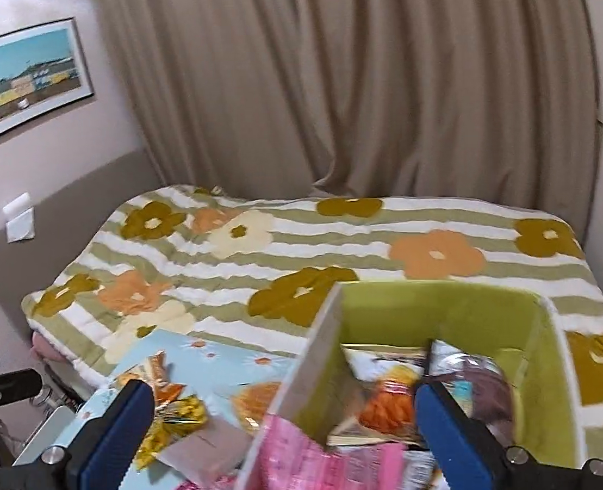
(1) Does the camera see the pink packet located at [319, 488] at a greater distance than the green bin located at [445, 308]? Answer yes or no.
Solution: No
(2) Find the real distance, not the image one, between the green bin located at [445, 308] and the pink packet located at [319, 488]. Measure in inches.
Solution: 10.5 inches or so.
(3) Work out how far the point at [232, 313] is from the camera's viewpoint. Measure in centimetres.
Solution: I'd estimate 90.6 centimetres.
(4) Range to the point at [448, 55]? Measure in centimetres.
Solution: Maybe 111.9 centimetres.
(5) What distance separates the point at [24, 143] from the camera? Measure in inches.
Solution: Looks like 44.7 inches.
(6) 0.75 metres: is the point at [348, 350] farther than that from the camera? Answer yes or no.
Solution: No
